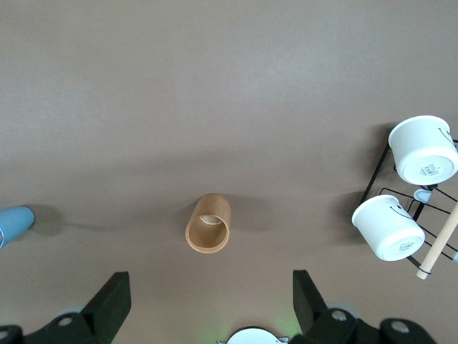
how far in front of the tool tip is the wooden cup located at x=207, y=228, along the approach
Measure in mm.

For the fingertips to be even with the wooden cup located at x=207, y=228, the arm must advance 410 millimetres.

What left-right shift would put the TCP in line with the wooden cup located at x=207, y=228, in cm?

Laterally, the wooden cup located at x=207, y=228 lies away from the gripper tips by 3.3 centimetres left.

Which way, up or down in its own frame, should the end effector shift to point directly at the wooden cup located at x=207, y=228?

In the gripper's own frame, pointing straight at the wooden cup located at x=207, y=228 requires the gripper to move down.

